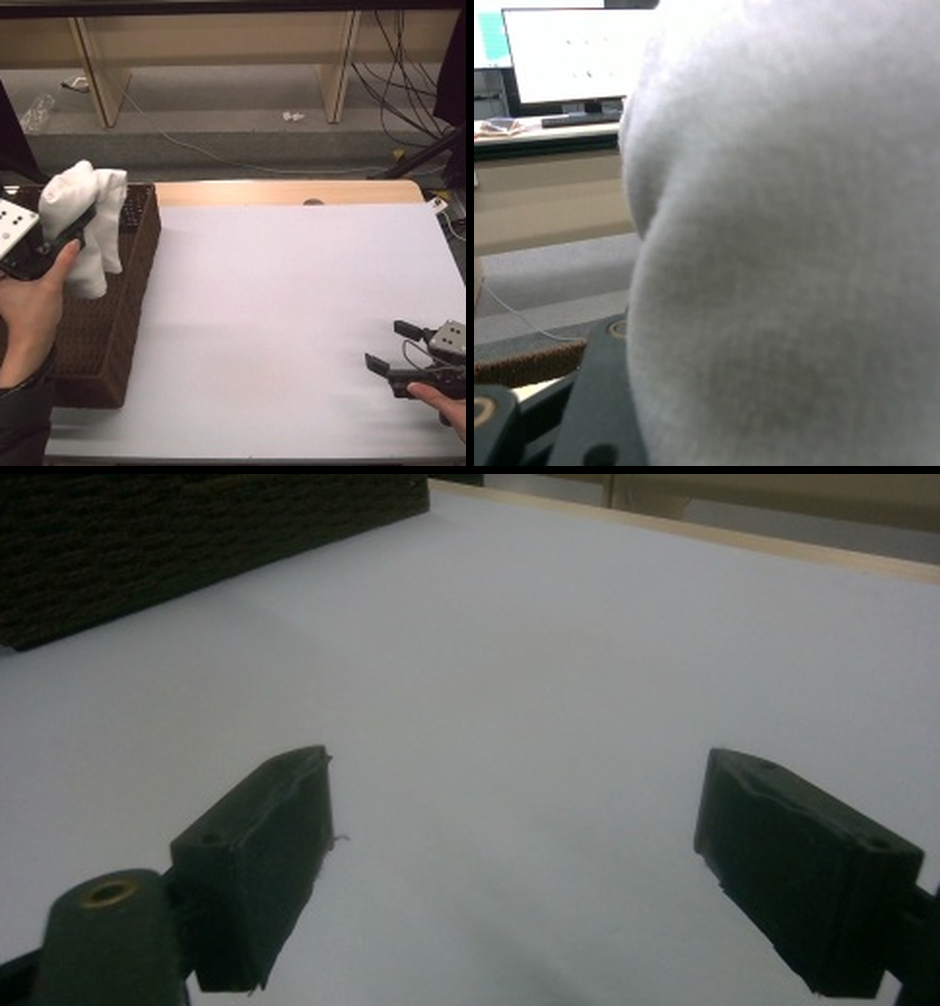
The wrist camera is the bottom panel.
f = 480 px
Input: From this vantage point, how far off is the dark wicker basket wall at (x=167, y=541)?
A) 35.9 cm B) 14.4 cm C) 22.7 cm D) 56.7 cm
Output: A
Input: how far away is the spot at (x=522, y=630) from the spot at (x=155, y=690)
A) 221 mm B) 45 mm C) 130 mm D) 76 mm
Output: A
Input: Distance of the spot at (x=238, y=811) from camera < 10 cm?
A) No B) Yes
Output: B
